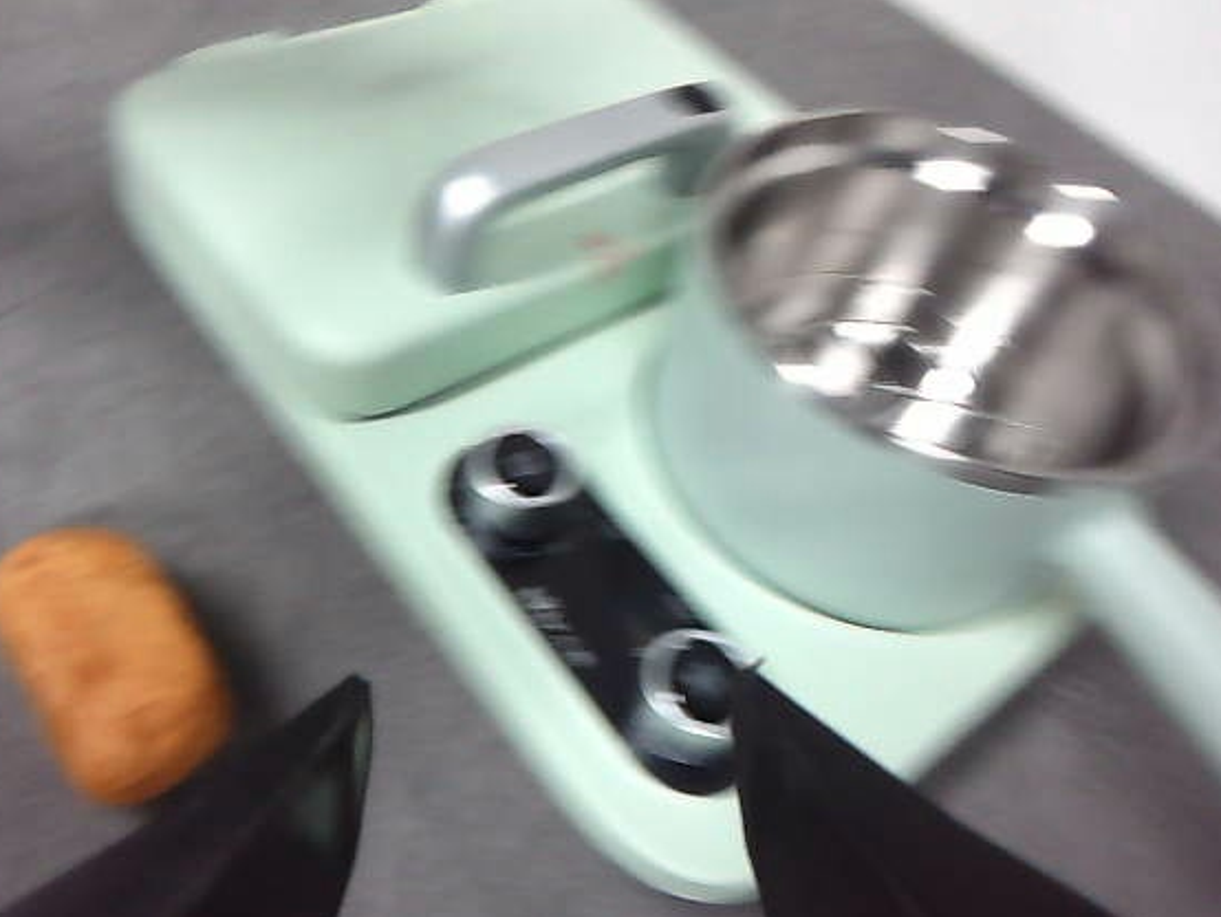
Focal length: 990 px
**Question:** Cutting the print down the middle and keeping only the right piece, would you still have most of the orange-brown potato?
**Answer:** No.

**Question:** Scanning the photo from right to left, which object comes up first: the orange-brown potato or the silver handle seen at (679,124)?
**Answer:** The silver handle.

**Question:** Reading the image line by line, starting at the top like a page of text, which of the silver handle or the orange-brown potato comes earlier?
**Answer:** The silver handle.

